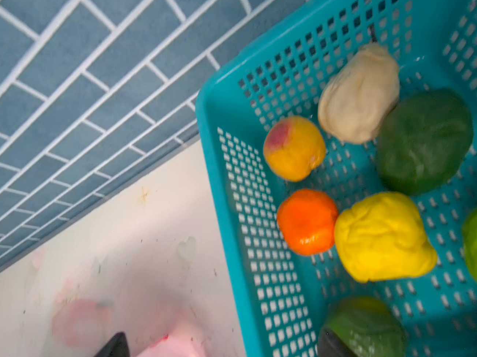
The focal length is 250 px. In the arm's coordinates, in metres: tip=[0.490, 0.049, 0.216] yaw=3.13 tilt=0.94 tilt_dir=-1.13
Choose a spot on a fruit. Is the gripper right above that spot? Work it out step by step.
Fruit: at (383, 234)
Spot straight below the gripper: (314, 313)
Offset right in the image ≈ 0.069 m
Offset up in the image ≈ 0.056 m
Image right, in the arm's axes = (cos(yaw), sin(yaw)) = (cos(3.13), sin(3.13)) = (-1.000, 0.012)
Image up, in the arm's axes = (-sin(yaw), cos(yaw)) = (-0.012, -1.000)
Move = offset right × image right + offset up × image up = 0.069 × (-1.000, 0.012) + 0.056 × (-0.012, -1.000) = (-0.070, -0.055) m
Target = tip + move = (0.490, 0.049) + (-0.070, -0.055) = (0.420, -0.006) m
Length of the move = √((-0.070)² + (-0.055)²) = 0.089 m
Lined up (within 0.02 m)? 0.089 ≥ 0.02, so no
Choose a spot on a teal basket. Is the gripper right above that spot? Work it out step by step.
Teal basket: at (246, 216)
Spot straight below the gripper: (314, 313)
Offset right in the image ≈ -0.037 m
Offset up in the image ≈ 0.083 m
Image right, in the arm's axes = (cos(yaw), sin(yaw)) = (cos(3.13), sin(3.13)) = (-1.000, 0.012)
Image up, in the arm's axes = (-sin(yaw), cos(yaw)) = (-0.012, -1.000)
Move = offset right × image right + offset up × image up = -0.037 × (-1.000, 0.012) + 0.083 × (-0.012, -1.000) = (0.036, -0.083) m
Target = tip + move = (0.490, 0.049) + (0.036, -0.083) = (0.526, -0.034) m
Length of the move = √(0.036² + (-0.083)²) = 0.090 m
Lined up (within 0.02 m)? 0.090 ≥ 0.02, so no
